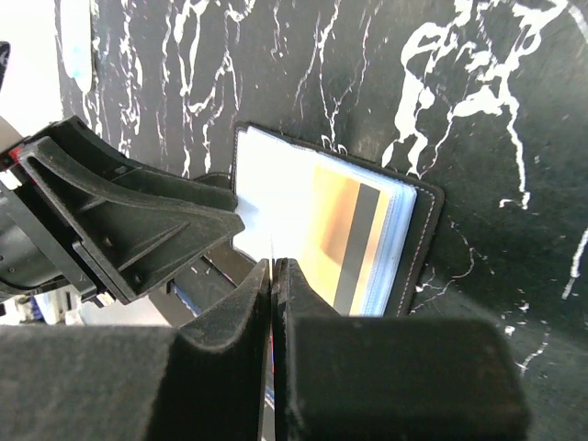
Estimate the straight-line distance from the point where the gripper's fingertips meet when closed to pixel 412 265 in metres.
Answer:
0.07

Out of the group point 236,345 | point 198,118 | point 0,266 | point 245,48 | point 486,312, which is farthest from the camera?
point 198,118

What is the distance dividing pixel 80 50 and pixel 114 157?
305 millimetres

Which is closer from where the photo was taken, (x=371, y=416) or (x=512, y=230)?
(x=371, y=416)

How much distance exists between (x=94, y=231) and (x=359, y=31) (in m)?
0.17

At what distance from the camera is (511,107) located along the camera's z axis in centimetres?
14.3

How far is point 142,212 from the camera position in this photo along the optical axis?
206mm

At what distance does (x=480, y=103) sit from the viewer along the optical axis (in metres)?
0.15

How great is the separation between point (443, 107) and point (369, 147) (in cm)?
4.2

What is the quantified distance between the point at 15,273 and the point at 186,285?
19.2 cm

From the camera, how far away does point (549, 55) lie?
13.1 cm

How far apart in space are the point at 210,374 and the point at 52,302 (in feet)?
3.33

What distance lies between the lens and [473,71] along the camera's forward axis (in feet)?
0.49

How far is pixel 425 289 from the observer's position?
0.610 ft

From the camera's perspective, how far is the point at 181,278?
1.284 ft

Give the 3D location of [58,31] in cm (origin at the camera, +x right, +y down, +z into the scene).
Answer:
(-33.6, -27.3, 50.8)

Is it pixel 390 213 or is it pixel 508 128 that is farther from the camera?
pixel 390 213

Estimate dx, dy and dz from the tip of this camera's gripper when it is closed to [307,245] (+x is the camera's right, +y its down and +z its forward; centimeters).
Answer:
(1.6, -0.3, 7.6)

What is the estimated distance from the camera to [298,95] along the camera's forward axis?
0.719 ft

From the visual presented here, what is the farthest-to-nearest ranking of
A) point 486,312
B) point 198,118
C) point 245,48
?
1. point 198,118
2. point 245,48
3. point 486,312

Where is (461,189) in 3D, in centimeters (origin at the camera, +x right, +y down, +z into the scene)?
(7.6, -1.6, 16.3)

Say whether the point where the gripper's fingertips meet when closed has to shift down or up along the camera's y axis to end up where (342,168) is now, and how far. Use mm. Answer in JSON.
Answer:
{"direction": "up", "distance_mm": 47}

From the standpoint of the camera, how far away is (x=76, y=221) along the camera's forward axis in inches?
7.27

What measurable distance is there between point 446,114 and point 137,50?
317 millimetres

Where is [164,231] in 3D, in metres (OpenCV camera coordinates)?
(-0.077, 0.004, 0.214)

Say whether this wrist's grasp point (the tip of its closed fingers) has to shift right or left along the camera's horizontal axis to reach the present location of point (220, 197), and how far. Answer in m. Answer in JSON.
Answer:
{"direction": "left", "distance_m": 0.046}
